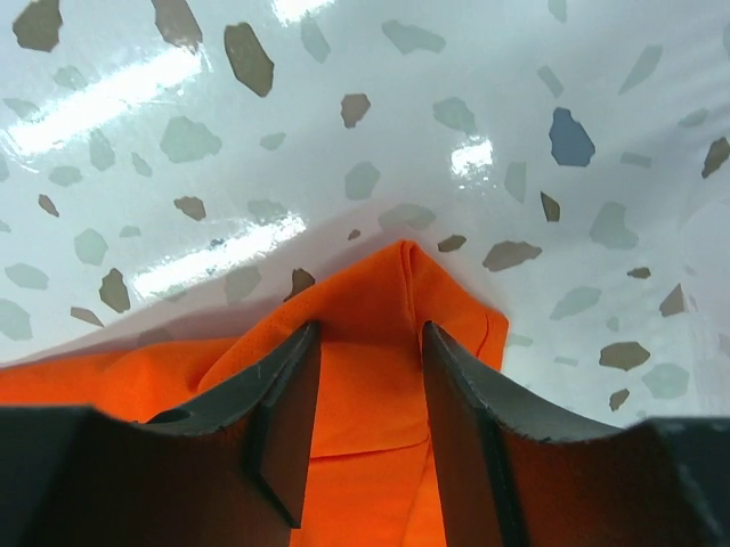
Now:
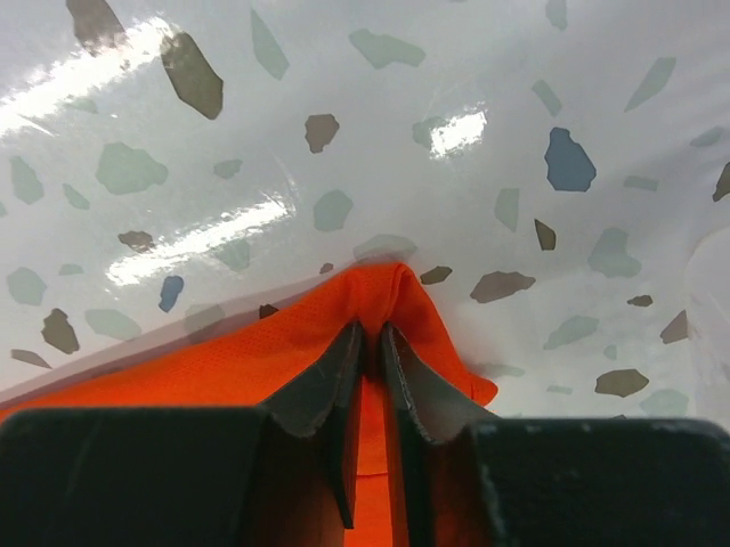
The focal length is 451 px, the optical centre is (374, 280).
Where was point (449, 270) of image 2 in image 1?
[464, 239]
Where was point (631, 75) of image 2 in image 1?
[623, 62]
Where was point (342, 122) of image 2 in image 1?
[373, 101]
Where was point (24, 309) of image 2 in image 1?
[86, 268]
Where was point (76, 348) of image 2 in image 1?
[127, 307]
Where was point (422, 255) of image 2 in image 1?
[440, 224]
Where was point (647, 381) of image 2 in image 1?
[648, 354]
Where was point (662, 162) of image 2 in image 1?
[653, 140]
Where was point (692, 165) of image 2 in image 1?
[681, 144]
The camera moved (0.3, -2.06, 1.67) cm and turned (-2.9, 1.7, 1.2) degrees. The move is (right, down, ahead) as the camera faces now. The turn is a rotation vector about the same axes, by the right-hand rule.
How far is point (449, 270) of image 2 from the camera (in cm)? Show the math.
In image 1: (464, 239)
Lens distortion: small
With the camera's turn undone = (464, 239) rotated by (2.9, -1.7, -1.2) degrees = (450, 214)
Parallax in y = 214 - 270 = -56 px
Pixels from centre = 214 - 280 = -66 px
Depth = (focal length × move down - pixels from centre × move ahead) / parallax = (451 × (-2.06) - (-66) × 1.67) / (-56) = (-929.06 - (-110.22)) / (-56) = -818.84 / (-56) = 14.6 cm
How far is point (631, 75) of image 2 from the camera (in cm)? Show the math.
In image 1: (623, 62)
Lens distortion: small
With the camera's turn undone = (623, 62) rotated by (2.9, -1.7, -1.2) degrees = (607, 32)
Parallax in y = 32 - 75 = -43 px
Pixels from centre = 32 - 280 = -248 px
Depth = (focal length × move down - pixels from centre × move ahead) / parallax = (451 × (-2.06) - (-248) × 1.67) / (-43) = (-929.06 - (-414.16)) / (-43) = -514.9 / (-43) = 12.0 cm
